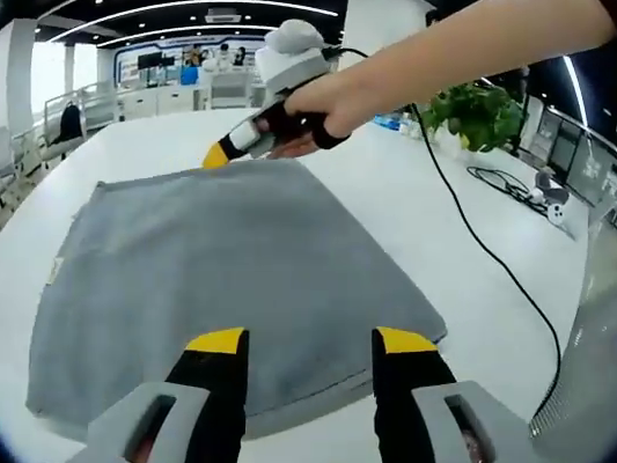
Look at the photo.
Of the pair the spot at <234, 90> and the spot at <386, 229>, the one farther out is the spot at <234, 90>.
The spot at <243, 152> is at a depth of 0.263 m.
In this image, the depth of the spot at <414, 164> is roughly 0.548 m.
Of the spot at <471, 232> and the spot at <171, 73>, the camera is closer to the spot at <471, 232>.
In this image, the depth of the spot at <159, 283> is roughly 0.191 m.
